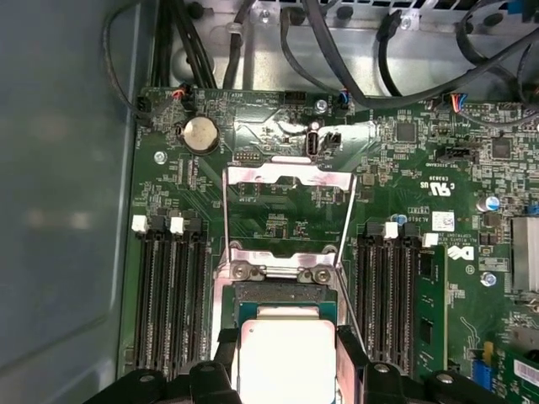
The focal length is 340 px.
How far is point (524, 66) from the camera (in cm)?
19.6
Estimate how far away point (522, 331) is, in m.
0.16
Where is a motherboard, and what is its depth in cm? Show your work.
Pixel: (427, 188)
Edges: (131, 228), (532, 256)
Size in the image = sqrt((532 - 131)**2 + (256 - 228)**2) = 402 px
Real size ~ 22.1 cm
Depth = focal length * real size / size in the image = 340 * 22.1 / 402 = 18.7 cm
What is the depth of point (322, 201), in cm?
19.7
